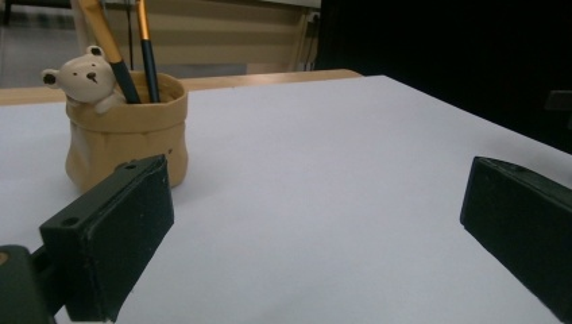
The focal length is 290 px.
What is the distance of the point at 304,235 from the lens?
8.74 inches

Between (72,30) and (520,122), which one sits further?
(72,30)

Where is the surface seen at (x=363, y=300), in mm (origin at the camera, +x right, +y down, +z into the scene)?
(49, 87, 184)

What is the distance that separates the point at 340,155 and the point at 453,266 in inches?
6.12

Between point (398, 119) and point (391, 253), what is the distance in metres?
0.292

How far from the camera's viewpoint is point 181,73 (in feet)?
6.895

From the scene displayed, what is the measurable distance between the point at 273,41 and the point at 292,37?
0.141 m

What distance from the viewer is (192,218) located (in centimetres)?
21.6

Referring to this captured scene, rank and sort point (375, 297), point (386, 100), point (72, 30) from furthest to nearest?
point (72, 30) > point (386, 100) > point (375, 297)

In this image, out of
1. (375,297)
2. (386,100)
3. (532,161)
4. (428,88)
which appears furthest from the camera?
(428,88)

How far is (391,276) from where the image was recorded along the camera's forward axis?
205mm

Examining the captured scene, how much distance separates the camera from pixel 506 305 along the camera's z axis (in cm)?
20.1

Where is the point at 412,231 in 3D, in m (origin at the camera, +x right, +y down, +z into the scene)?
(0.108, 0.059, 0.248)

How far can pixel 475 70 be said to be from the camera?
3.331ft

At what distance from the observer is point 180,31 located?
1465mm

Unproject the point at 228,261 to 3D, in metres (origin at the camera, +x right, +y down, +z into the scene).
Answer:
(-0.037, 0.065, 0.191)

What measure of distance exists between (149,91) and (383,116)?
352mm

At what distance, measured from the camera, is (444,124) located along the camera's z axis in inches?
18.75

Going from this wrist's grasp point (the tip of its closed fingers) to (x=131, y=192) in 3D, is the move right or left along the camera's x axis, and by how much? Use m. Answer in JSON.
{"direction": "left", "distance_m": 0.047}

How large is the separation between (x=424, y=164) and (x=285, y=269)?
244 mm

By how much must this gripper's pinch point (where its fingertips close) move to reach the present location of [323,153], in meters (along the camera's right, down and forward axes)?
(0.033, -0.012, 0.220)

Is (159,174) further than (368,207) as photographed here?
No

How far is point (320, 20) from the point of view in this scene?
1526 mm

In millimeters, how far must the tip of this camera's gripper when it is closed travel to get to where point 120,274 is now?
70

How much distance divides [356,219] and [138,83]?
208mm

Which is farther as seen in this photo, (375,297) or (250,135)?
(250,135)

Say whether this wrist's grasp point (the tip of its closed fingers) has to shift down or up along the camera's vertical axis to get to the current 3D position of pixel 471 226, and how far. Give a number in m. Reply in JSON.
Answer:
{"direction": "down", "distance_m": 0.018}
